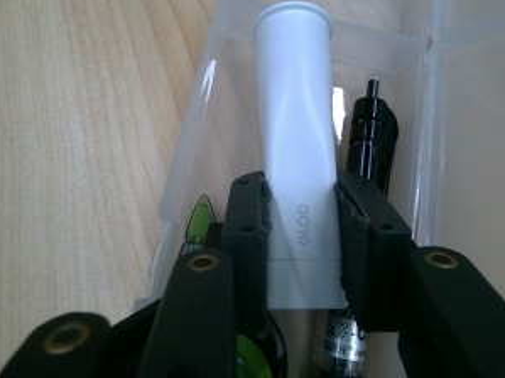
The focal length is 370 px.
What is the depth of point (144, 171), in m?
0.121
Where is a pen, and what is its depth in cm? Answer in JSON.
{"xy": [370, 132], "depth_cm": 11.3}
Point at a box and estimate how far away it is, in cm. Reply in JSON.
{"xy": [193, 132], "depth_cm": 12.6}
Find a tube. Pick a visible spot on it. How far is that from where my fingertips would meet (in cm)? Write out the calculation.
Where the fingertips would meet: at (296, 196), depth: about 11.2 cm
Tube: at (296, 132), depth: about 8.9 cm
Forward = object depth - fingertip depth = 8.9 - 11.2 = -2.3 cm
Right of the fingertips: about -0.2 cm
Down from the fingertips: about -1.7 cm
Distance = sqrt(forward^2 + right^2 + down^2) = sqrt((-2.3)^2 + (-0.2)^2 + (-1.7)^2) = 2.9 cm
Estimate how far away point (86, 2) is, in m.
0.136
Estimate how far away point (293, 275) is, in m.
0.082
